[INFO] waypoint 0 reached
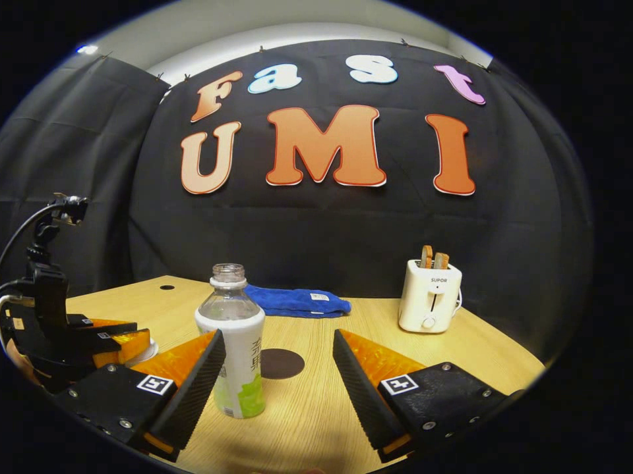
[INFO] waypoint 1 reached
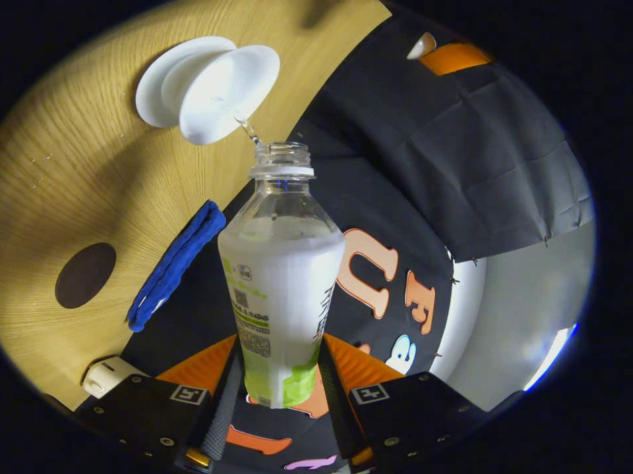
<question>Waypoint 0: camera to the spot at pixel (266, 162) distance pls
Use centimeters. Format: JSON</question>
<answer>{"answer_cm": 60.7}</answer>
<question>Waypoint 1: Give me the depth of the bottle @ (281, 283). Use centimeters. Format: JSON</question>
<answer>{"answer_cm": 8.0}</answer>
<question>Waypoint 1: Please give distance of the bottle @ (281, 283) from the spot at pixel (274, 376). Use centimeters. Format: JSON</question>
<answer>{"answer_cm": 7.8}</answer>
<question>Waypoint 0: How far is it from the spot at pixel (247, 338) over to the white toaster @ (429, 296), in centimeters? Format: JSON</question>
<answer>{"answer_cm": 36.0}</answer>
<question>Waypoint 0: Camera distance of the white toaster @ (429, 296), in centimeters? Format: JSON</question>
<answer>{"answer_cm": 36.5}</answer>
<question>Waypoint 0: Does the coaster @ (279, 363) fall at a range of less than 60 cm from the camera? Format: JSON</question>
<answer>{"answer": true}</answer>
